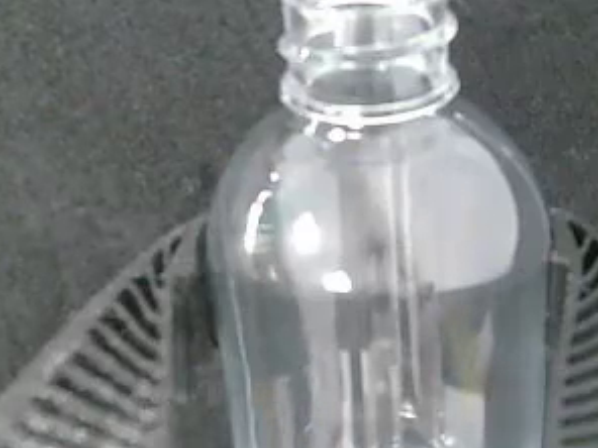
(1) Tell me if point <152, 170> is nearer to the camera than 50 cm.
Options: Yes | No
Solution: Yes
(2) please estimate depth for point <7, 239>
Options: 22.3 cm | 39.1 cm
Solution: 22.3 cm
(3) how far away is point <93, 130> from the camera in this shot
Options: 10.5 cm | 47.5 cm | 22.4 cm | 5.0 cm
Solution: 22.4 cm
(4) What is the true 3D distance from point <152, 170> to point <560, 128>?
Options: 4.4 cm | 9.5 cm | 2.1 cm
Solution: 9.5 cm
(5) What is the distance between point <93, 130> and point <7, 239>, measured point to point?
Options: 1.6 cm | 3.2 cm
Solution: 3.2 cm
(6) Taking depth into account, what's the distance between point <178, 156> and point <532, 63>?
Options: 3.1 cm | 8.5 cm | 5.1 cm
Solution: 8.5 cm
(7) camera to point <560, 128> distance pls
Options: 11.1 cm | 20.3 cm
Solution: 20.3 cm
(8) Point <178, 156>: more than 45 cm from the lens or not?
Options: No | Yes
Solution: No
